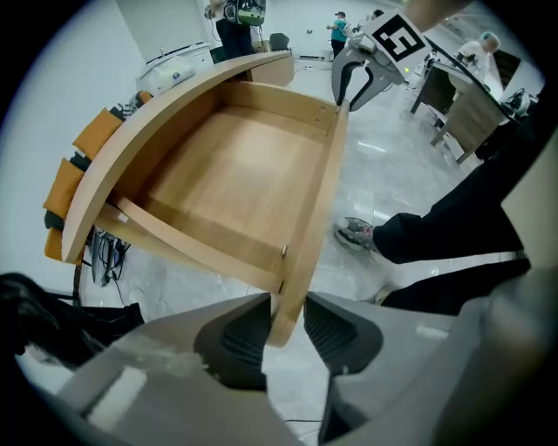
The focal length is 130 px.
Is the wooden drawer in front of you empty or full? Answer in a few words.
It looks empty.
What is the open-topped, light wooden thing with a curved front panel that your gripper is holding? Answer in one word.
Drawer
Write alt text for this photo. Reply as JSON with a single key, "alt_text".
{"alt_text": "Wrist-camera view of a robot gripper holding the edge of a light wooden drawer, with a second gripper at its far corner and people standing in a bright white room."}
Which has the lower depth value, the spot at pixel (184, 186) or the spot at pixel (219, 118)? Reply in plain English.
The closer one is the spot at pixel (184, 186).
